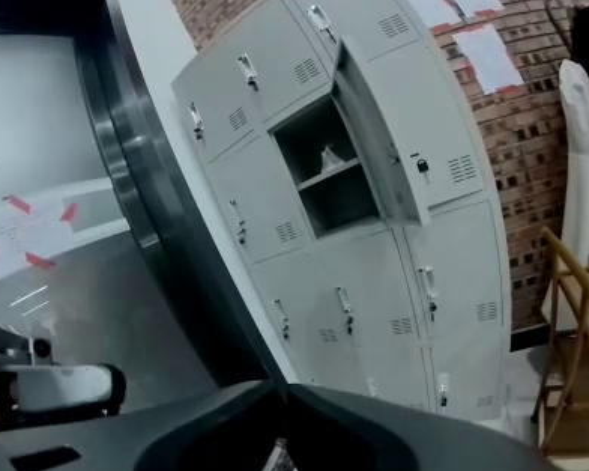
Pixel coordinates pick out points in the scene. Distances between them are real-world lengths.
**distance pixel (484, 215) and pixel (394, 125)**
Approximately 394 millimeters.

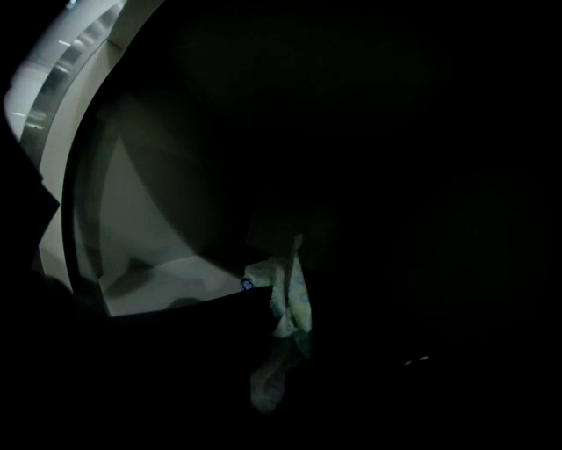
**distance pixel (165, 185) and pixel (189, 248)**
Approximately 118 millimeters.

